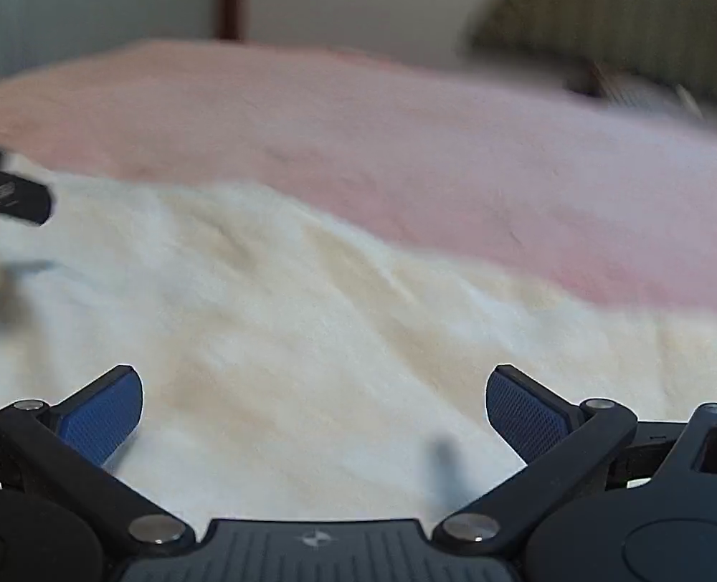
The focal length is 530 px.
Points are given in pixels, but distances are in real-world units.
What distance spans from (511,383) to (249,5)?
174.8 cm

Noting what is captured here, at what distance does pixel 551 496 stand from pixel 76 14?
4.267ft

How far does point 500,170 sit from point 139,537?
499mm

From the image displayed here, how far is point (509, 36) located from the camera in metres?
1.309

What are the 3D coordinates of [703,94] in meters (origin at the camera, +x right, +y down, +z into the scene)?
(0.983, -0.524, 1.197)

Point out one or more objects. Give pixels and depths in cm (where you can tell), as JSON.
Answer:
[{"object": "padded olive headboard", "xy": [715, 16], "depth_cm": 107.0}, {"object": "pants", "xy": [336, 331]}]

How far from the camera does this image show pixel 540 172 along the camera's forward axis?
505mm

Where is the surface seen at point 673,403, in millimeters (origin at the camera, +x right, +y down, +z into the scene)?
(153, 56, 223)

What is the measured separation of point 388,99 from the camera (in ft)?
2.126

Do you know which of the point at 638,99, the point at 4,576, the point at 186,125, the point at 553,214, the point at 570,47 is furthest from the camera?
the point at 570,47

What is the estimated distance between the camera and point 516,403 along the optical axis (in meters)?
0.121

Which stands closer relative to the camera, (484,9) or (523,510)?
(523,510)

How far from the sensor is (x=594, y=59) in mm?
1260

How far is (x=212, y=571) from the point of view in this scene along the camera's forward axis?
5.2 centimetres

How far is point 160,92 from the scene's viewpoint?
2.018ft

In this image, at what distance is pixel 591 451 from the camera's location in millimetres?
77

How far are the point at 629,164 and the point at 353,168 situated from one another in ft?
1.104

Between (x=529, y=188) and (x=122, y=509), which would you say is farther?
(x=529, y=188)
